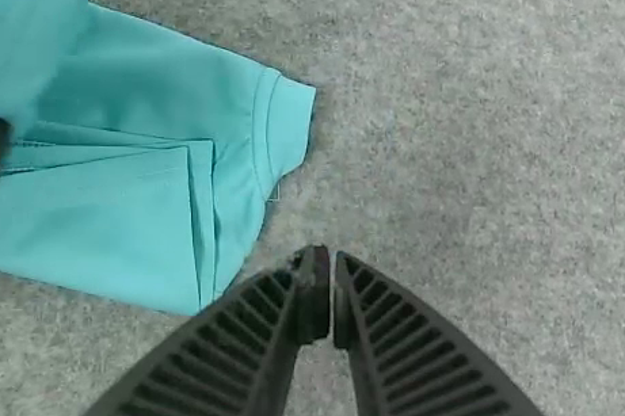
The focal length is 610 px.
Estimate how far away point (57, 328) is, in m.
0.274
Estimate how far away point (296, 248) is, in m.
0.317
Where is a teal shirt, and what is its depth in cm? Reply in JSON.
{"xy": [130, 178], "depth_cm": 28.7}
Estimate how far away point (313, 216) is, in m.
0.324
